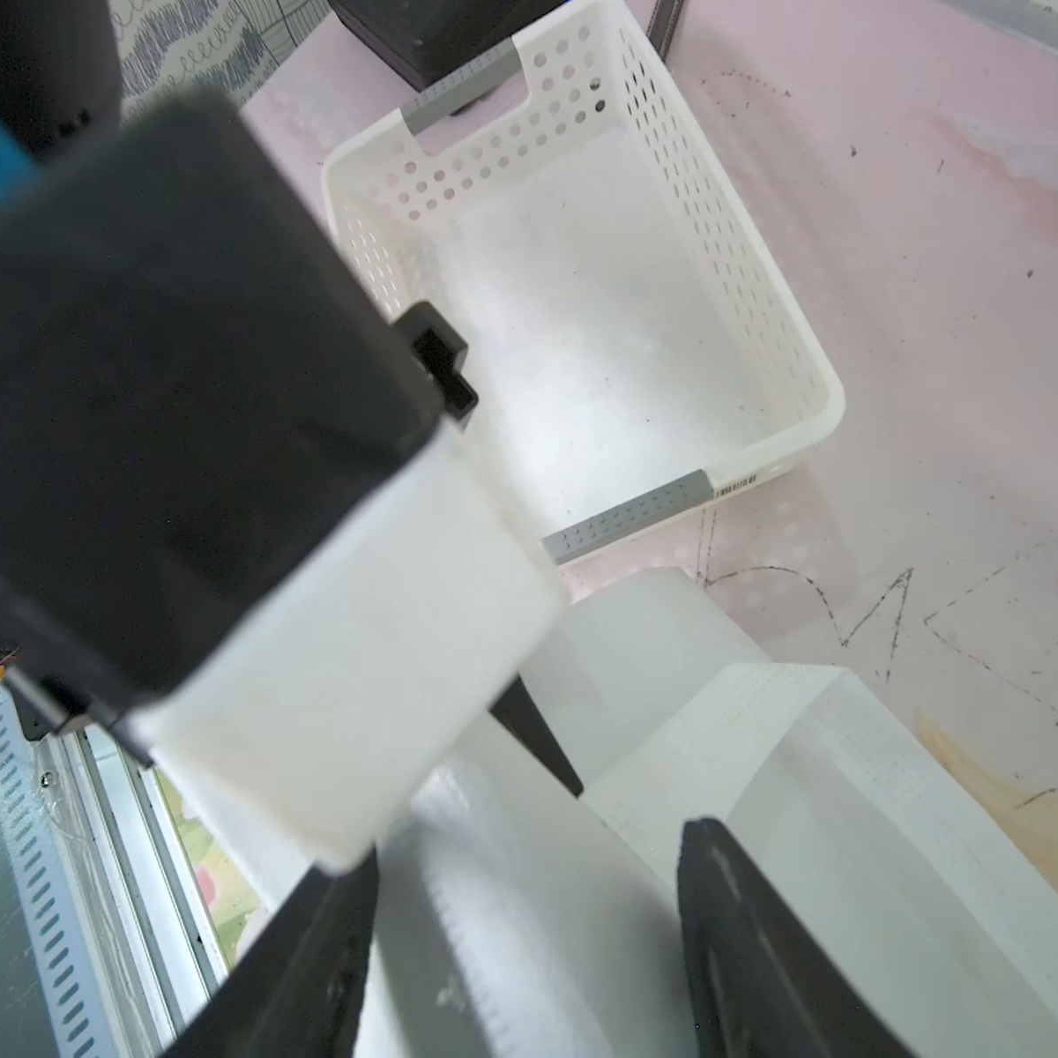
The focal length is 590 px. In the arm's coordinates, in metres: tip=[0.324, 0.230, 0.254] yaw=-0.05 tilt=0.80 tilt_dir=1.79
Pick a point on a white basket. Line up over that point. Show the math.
White basket: at (651, 376)
Where the gripper would land: (643, 758)
Offset right in the image ≈ 0.016 m
Offset up in the image ≈ 0.209 m
Image right, in the arm's axes = (cos(yaw), sin(yaw)) = (cos(-0.05), sin(-0.05)) = (0.999, -0.050)
Image up, in the arm's axes = (-sin(yaw), cos(yaw)) = (0.050, 0.999)
Move = offset right * image right + offset up * image up = 0.016 * (0.999, -0.050) + 0.209 * (0.050, 0.999) = (0.026, 0.208) m
Target = tip + move = (0.324, 0.230) + (0.026, 0.208) = (0.350, 0.438) m
Length of the move = sqrt(0.026^2 + 0.208^2) = 0.210 m
Lined up already (within 0.02 m)? 0.210 >= 0.02, so no
